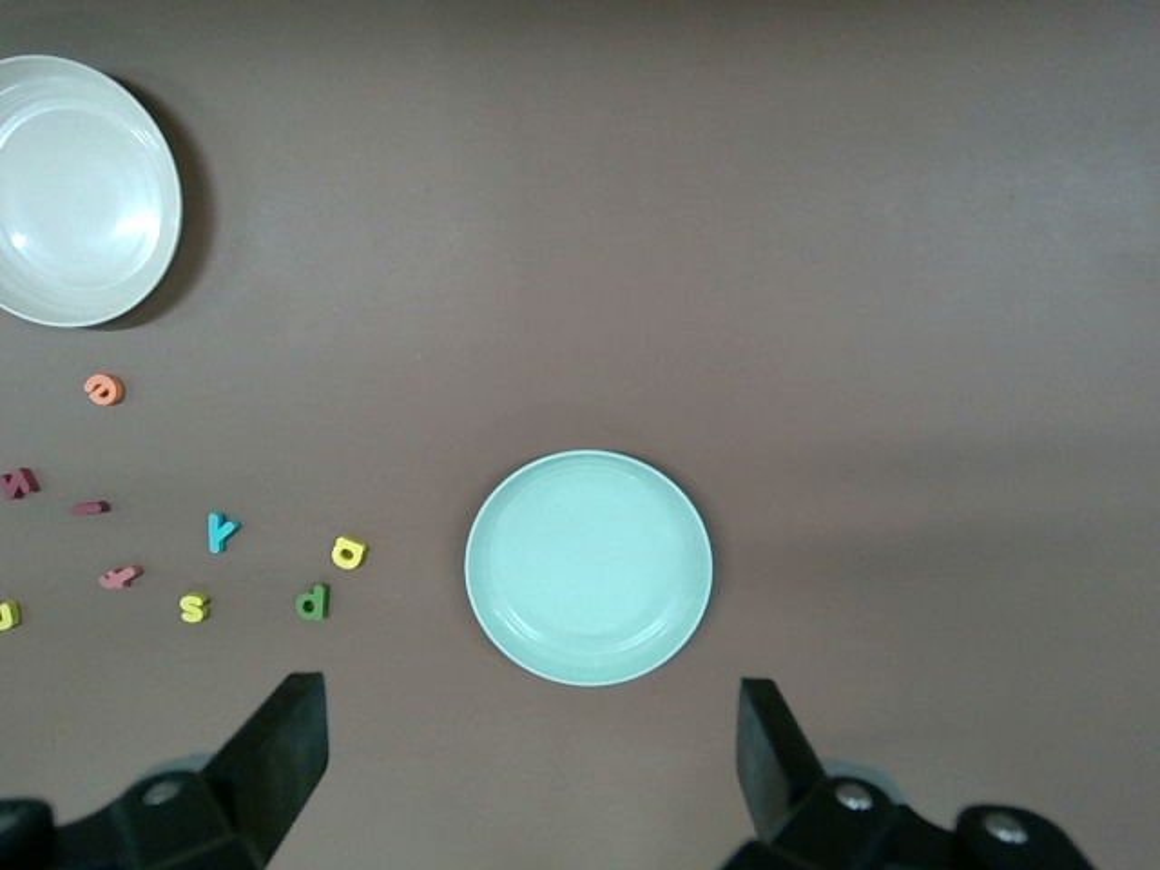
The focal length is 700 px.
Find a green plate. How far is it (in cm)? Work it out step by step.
Pixel: (589, 566)
Endpoints: (464, 568), (713, 568)
Size in pixels = 713 − 464 = 249 px
Physical size ≈ 20.0 cm
Distance from the camera = focal length × physical size / size in pixels = 700 × 20.0 / 249 = 56.2 cm
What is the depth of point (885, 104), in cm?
51.9
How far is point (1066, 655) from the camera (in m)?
0.581
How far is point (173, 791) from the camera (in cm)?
10.6
